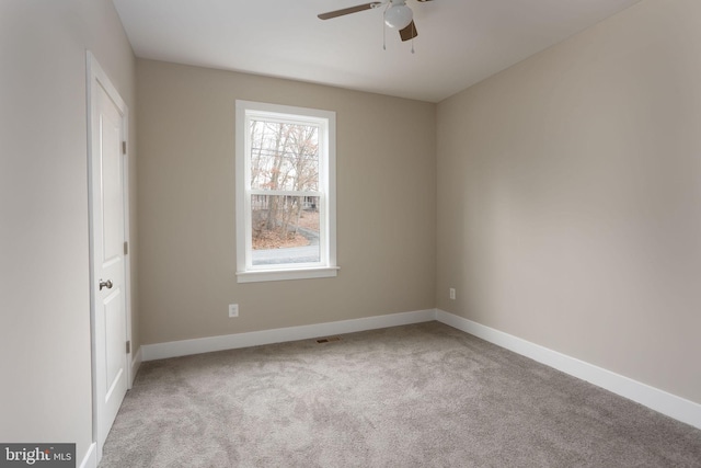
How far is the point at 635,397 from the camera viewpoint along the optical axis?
8.05 feet

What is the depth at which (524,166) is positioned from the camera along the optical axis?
328cm

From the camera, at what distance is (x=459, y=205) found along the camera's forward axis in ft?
13.4

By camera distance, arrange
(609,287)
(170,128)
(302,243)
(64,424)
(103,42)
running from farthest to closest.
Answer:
(302,243), (170,128), (609,287), (103,42), (64,424)

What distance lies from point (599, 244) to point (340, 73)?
2.69 meters

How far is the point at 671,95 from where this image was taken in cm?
226

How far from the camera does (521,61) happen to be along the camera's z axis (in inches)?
129

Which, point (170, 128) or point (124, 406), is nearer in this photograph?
point (124, 406)

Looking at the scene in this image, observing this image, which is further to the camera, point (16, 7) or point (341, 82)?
point (341, 82)

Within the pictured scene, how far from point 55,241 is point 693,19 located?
3554 mm

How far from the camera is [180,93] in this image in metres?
3.28

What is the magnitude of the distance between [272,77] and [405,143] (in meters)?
1.66

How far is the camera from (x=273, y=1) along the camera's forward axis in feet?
7.81

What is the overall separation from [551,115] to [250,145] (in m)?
2.76

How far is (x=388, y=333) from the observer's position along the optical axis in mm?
3928

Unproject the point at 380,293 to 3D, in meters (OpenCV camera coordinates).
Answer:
(0.35, 0.69, 4.17)

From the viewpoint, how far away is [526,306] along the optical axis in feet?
10.8

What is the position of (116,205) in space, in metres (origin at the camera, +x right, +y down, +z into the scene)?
(-1.57, -0.19, 2.42)

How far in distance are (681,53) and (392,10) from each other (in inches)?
70.8

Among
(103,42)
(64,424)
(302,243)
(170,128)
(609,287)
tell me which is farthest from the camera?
(302,243)

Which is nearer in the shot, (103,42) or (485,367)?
(103,42)

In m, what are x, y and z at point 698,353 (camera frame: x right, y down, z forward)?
(2.09, 0.72, 2.16)

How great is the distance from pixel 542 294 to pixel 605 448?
1377mm
